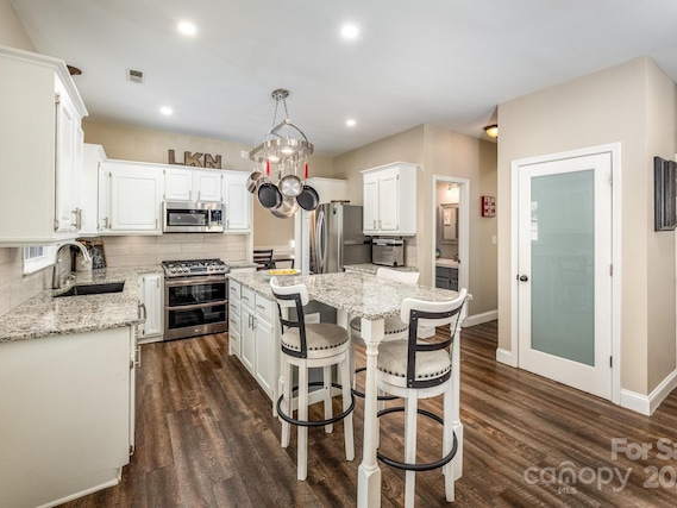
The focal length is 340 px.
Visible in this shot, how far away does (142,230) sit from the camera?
4649 mm

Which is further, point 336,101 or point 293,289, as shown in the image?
point 336,101

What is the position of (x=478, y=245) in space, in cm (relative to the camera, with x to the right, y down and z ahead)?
(212, -13, 509)

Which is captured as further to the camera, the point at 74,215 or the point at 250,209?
the point at 250,209

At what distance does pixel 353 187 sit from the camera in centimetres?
586

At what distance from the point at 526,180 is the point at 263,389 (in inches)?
127

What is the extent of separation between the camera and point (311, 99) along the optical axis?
372 centimetres

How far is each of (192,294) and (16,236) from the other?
2986 millimetres

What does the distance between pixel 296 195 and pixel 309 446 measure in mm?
1989

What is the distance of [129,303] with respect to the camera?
2.42m

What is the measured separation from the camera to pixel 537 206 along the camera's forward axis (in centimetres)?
332

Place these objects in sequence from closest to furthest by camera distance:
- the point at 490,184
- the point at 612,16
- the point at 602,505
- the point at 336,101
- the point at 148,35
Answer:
1. the point at 602,505
2. the point at 612,16
3. the point at 148,35
4. the point at 336,101
5. the point at 490,184

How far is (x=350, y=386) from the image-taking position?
217 cm

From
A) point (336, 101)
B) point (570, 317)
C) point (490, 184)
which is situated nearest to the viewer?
point (570, 317)

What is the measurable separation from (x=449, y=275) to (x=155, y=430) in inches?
171

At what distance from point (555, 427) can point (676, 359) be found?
1769mm

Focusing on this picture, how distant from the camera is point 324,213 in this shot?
5229mm

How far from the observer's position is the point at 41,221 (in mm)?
1760

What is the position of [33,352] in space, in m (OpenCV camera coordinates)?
(-1.50, 0.49, 1.77)

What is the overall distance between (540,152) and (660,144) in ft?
2.96

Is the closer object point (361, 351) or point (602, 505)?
point (602, 505)

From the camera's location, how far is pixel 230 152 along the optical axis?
18.0 ft

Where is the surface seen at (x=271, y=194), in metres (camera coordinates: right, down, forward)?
(-0.60, -0.54, 3.16)
